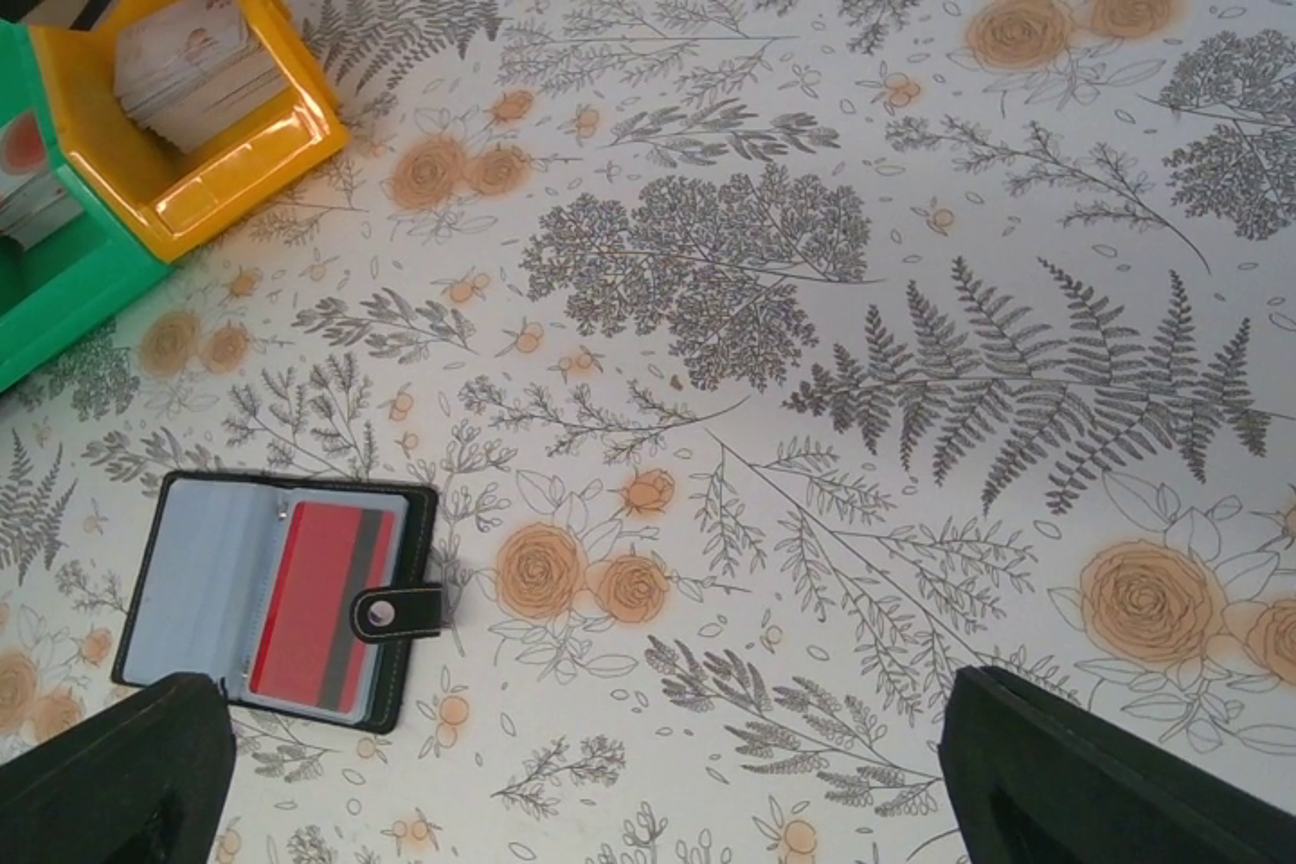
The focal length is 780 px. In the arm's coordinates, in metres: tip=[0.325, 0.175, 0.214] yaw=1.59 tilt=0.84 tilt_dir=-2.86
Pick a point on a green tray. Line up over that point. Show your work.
Green tray: pixel (63, 297)
Spot straight below the gripper: (760, 724)
Gap right in the picture ~ -0.338 m
Gap up in the picture ~ 0.210 m
Picture right, in the arm's axes = (cos(yaw), sin(yaw)) = (cos(1.59), sin(1.59)) = (-0.019, 1.000)
Picture up, in the arm's axes = (-sin(yaw), cos(yaw)) = (-1.000, -0.019)
Move = gap right * picture right + gap up * picture up = -0.338 * (-0.019, 1.000) + 0.210 * (-1.000, -0.019) = (-0.204, -0.342) m
Target = tip + move = (0.325, 0.175) + (-0.204, -0.342) = (0.121, -0.167) m
Distance to move = sqrt((-0.204)**2 + (-0.342)**2) = 0.398 m
Lined up to begin with (within 0.02 m)? 0.398 >= 0.02, so no
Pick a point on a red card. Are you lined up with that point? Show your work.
Red card: pixel (319, 600)
Spot straight below the gripper: (760, 724)
Gap right in the picture ~ -0.183 m
Gap up in the picture ~ 0.051 m
Picture right, in the arm's axes = (cos(yaw), sin(yaw)) = (cos(1.59), sin(1.59)) = (-0.019, 1.000)
Picture up, in the arm's axes = (-sin(yaw), cos(yaw)) = (-1.000, -0.019)
Move = gap right * picture right + gap up * picture up = -0.183 * (-0.019, 1.000) + 0.051 * (-1.000, -0.019) = (-0.048, -0.184) m
Target = tip + move = (0.325, 0.175) + (-0.048, -0.184) = (0.277, -0.009) m
Distance to move = sqrt((-0.048)**2 + (-0.184)**2) = 0.190 m
Lined up (within 0.02 m)? 0.190 >= 0.02, so no
